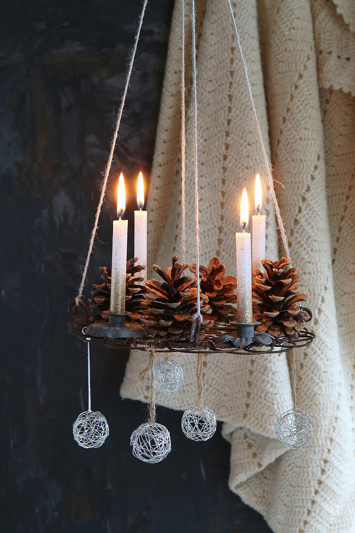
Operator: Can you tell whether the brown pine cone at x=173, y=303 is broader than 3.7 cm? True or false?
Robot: true
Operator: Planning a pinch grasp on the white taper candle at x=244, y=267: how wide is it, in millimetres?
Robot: around 12 mm
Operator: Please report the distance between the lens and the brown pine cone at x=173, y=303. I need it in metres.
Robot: around 0.56 m
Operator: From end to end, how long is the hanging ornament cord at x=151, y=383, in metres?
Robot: around 0.07 m
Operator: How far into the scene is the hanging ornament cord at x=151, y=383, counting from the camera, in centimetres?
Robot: around 60 cm
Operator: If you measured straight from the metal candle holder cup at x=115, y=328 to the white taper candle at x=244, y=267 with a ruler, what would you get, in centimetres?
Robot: around 12 cm
